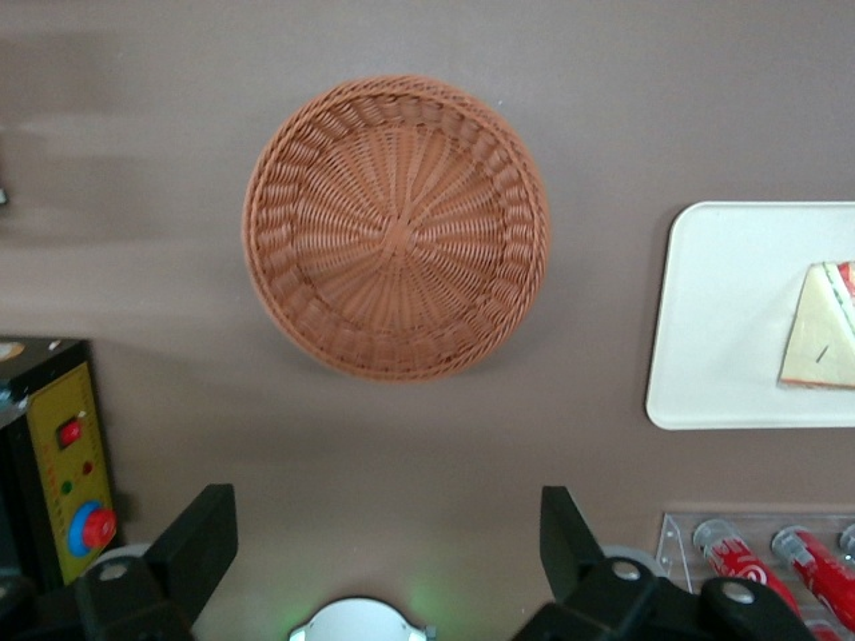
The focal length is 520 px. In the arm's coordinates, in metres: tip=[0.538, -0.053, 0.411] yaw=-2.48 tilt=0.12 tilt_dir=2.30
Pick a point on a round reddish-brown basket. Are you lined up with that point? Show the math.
Round reddish-brown basket: at (396, 217)
Where the gripper would land: (413, 269)
Gap right in the image ≈ -0.017 m
Gap up in the image ≈ 0.055 m
Image right, in the arm's axes = (cos(yaw), sin(yaw)) = (cos(-2.48), sin(-2.48)) = (-0.789, -0.614)
Image up, in the arm's axes = (-sin(yaw), cos(yaw)) = (0.614, -0.789)
Move = gap right * image right + gap up * image up = -0.017 * (-0.789, -0.614) + 0.055 * (0.614, -0.789) = (0.047, -0.033) m
New position = tip + move = (0.538, -0.053) + (0.047, -0.033) = (0.585, -0.086) m
Length of the move = sqrt(0.047^2 + (-0.033)^2) = 0.057 m
Lined up (within 0.02 m)? 0.057 >= 0.02, so no
